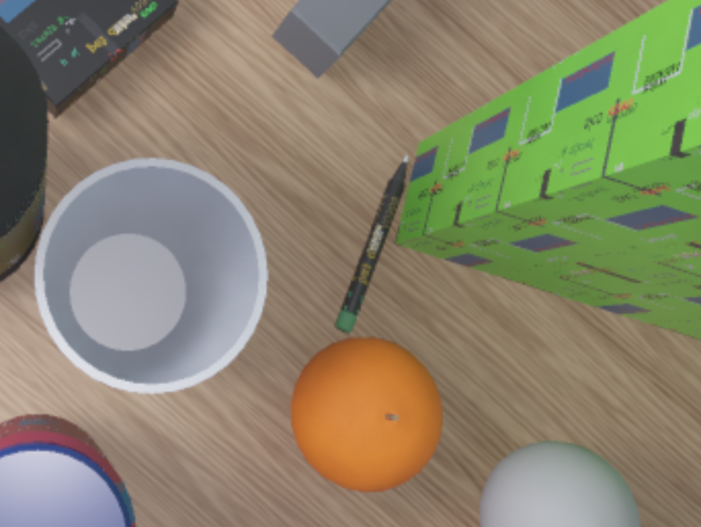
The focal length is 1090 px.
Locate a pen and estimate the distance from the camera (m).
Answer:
(372, 251), 0.520 m

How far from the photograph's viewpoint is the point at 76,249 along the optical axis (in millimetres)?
459

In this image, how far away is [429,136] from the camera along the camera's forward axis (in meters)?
0.542

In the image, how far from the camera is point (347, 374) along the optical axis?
1.524 feet

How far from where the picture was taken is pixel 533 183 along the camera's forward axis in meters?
0.390

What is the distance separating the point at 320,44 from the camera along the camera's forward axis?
1.613 ft

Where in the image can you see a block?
(345, 1)

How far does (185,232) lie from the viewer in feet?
1.513

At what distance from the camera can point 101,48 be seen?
47.5 cm

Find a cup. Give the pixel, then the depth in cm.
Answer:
[150, 275], 49.4 cm

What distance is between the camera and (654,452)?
0.559 metres
